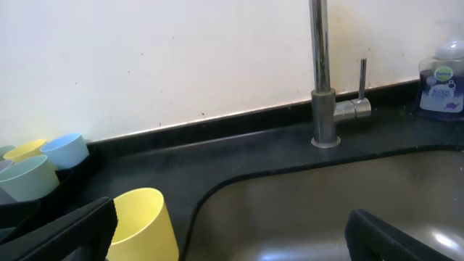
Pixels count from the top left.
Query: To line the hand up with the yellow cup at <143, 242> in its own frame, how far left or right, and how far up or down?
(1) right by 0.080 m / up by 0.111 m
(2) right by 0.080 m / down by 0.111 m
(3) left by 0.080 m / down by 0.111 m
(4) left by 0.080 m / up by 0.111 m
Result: (3) left by 0.080 m / down by 0.111 m
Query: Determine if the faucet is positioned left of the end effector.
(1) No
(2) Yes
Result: (1) No
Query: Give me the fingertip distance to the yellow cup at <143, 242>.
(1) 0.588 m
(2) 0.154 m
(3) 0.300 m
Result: (2) 0.154 m
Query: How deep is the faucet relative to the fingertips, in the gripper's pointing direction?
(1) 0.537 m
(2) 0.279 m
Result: (2) 0.279 m
